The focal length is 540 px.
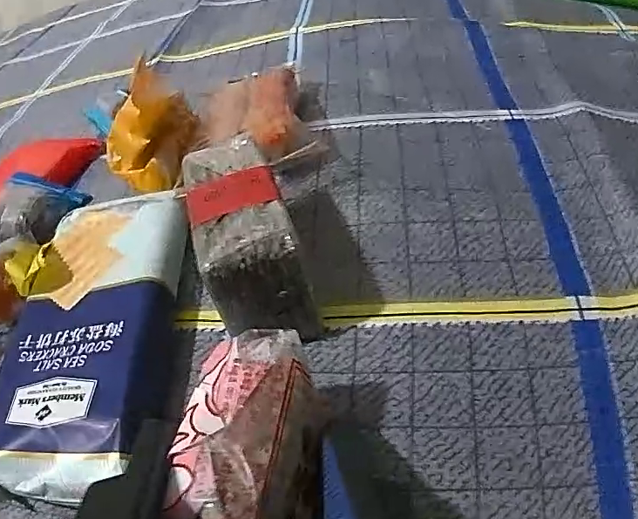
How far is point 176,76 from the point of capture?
31.2 cm

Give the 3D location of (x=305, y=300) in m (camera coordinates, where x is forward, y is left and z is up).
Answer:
(0.146, 0.004, -0.011)

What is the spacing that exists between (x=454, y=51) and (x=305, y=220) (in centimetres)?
15.2

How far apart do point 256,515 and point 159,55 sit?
33.6 cm

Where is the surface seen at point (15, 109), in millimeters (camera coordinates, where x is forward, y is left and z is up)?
(348, 225, 118)

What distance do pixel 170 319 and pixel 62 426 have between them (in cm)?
4.8

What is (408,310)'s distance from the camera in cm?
15.7

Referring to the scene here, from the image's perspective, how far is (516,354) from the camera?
0.459 ft

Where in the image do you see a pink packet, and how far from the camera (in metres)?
(249, 447), 0.097 metres

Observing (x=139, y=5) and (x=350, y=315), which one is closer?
(x=350, y=315)

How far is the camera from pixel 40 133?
302 mm

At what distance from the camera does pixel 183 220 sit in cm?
18.5

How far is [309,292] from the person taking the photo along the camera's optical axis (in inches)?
5.74

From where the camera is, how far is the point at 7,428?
128 mm

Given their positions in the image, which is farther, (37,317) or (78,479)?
(37,317)

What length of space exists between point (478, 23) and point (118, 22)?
0.33m

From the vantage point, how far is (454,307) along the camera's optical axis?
0.506ft
